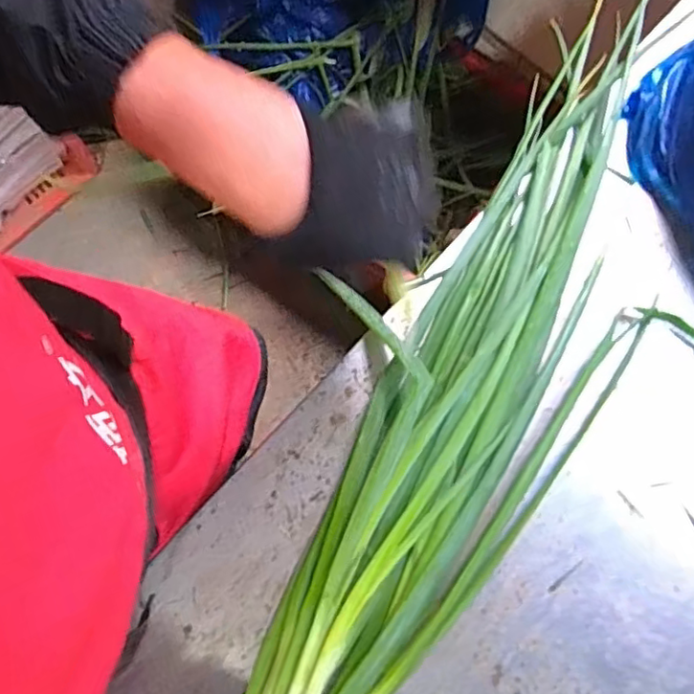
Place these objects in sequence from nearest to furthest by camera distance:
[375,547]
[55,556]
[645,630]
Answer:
[55,556]
[375,547]
[645,630]

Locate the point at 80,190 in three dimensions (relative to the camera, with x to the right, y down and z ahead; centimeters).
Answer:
(-61.2, -35.8, 136.1)

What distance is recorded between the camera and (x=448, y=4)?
3.335 feet

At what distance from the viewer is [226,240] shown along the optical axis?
4.490ft

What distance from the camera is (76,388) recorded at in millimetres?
301

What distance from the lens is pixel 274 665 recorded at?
0.474m

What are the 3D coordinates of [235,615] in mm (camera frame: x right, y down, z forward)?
(-93, 219, 503)

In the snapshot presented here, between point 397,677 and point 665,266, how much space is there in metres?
0.408

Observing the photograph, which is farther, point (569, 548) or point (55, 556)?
point (569, 548)

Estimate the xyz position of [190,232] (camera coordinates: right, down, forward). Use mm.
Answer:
(-361, -263, 1373)

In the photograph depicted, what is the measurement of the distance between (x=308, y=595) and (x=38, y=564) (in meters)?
0.289

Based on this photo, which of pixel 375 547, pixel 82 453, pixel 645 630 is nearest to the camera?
pixel 82 453

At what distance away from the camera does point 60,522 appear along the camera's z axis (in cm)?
23.0

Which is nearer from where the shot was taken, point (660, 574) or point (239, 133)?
point (239, 133)

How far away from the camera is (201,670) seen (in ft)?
1.624

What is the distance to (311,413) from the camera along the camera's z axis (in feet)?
1.741

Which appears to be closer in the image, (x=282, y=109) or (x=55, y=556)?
(x=55, y=556)

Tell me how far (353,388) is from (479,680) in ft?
0.828

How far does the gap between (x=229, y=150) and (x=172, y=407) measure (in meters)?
0.397

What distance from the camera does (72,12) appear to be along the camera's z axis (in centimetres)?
24.1

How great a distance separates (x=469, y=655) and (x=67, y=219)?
4.113ft

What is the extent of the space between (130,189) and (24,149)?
22.7 centimetres

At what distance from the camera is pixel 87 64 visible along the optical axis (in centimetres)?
25.1
